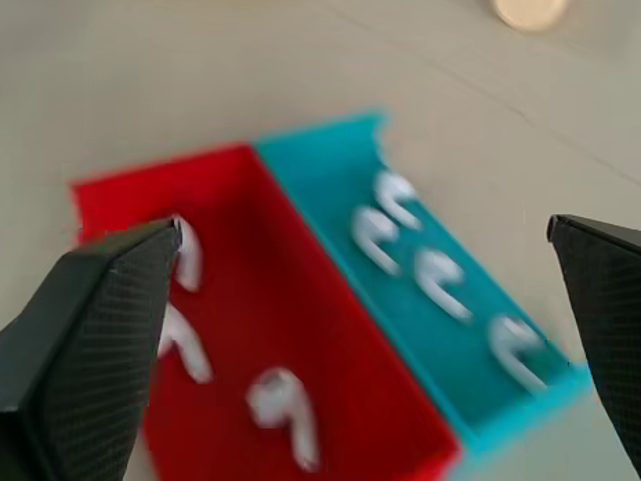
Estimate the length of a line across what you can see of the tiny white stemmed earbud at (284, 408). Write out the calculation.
Real span ≈ 3.1 cm
Edges: (256, 380), (317, 440)
Span in pixels = √((317 − 256)² + (440 − 380)²) = 86 px
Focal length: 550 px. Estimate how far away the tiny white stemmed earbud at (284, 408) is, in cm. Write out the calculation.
Distance from the camera = focal length × real span / span in pixels = 550 × 3.1 / 86 = 19.8 cm
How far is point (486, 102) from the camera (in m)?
0.386
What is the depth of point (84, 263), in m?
0.073
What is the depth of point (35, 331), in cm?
6.2
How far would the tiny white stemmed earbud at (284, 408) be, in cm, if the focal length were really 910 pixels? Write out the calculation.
Distance from the camera = focal length × real span / span in pixels = 910 × 3.1 / 86 = 32.8 cm
